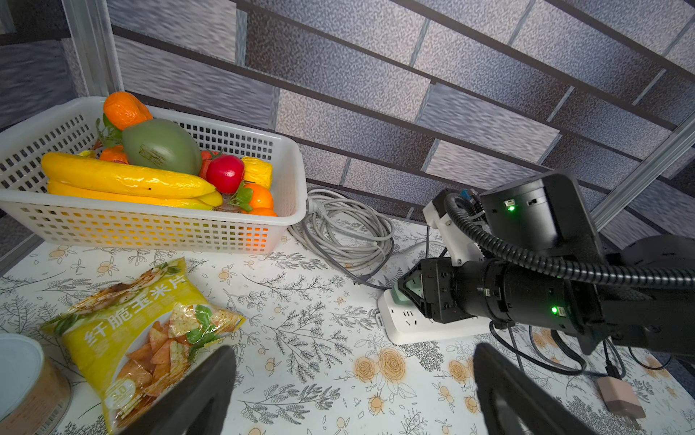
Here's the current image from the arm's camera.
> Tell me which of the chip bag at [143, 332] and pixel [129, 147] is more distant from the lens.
Pixel [129, 147]
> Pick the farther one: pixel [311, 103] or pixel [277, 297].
Pixel [311, 103]
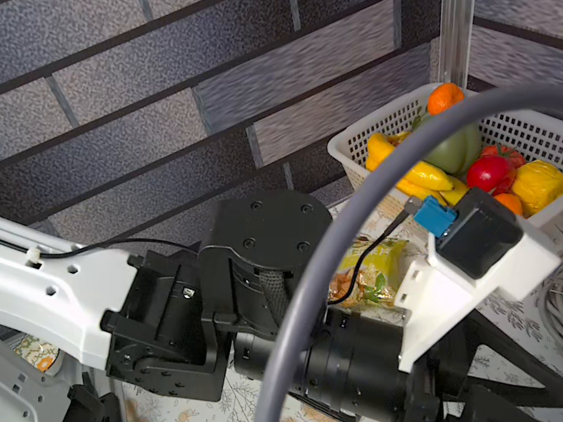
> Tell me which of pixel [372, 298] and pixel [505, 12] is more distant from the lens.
Pixel [505, 12]
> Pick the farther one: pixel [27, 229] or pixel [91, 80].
Pixel [91, 80]
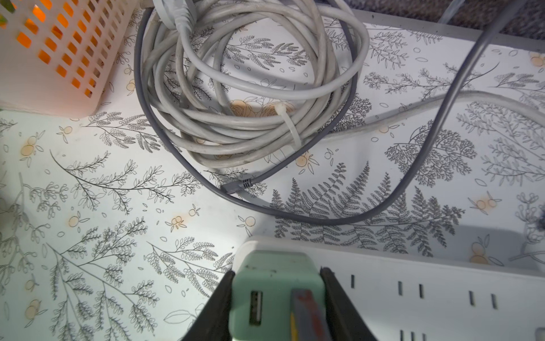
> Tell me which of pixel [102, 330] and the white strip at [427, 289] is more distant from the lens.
Pixel [102, 330]
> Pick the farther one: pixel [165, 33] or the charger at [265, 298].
Pixel [165, 33]
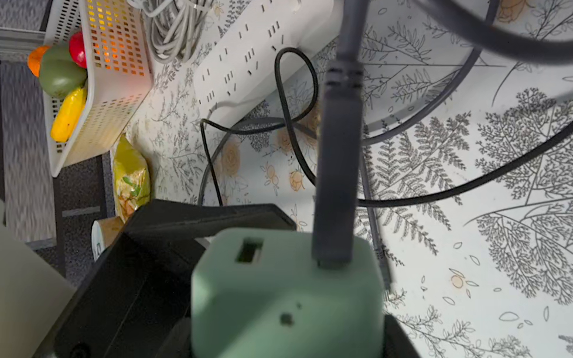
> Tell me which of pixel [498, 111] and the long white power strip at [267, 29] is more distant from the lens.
The long white power strip at [267, 29]
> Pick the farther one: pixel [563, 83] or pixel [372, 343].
Pixel [563, 83]
